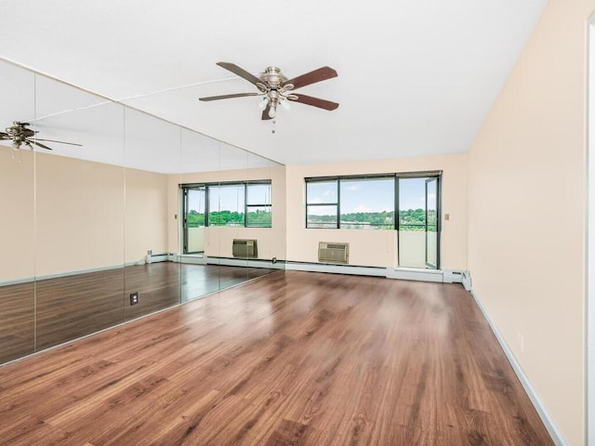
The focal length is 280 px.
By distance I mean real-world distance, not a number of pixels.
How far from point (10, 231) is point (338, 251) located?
18.4 feet

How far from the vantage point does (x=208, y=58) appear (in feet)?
8.07

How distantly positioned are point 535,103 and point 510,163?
0.73m

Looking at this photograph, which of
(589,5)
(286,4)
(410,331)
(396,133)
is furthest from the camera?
(396,133)

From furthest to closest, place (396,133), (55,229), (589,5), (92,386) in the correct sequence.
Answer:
(396,133), (55,229), (92,386), (589,5)

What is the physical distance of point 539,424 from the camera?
1.81 meters

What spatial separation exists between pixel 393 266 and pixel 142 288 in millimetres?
5000

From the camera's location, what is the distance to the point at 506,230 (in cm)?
281

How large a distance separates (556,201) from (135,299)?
14.0 ft

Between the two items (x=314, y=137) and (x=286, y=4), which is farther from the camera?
(x=314, y=137)

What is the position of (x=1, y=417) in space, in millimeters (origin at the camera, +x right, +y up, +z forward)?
(-1904, -1252, 1827)

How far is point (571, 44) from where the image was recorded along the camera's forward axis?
1558mm

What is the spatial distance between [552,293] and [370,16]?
2142 millimetres

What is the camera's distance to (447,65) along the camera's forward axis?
2.55m

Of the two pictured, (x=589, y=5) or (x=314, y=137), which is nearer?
(x=589, y=5)

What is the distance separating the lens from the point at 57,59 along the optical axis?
2482 millimetres

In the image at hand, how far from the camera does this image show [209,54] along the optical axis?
7.89 ft

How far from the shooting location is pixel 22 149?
8.52ft

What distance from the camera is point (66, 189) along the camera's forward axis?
2928 mm

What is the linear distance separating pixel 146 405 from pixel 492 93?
428 centimetres

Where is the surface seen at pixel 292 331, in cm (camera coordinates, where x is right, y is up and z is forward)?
(-6, -126, 331)

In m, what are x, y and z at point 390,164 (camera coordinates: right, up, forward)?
(2.11, 1.33, 6.48)

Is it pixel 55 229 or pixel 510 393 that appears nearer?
pixel 510 393
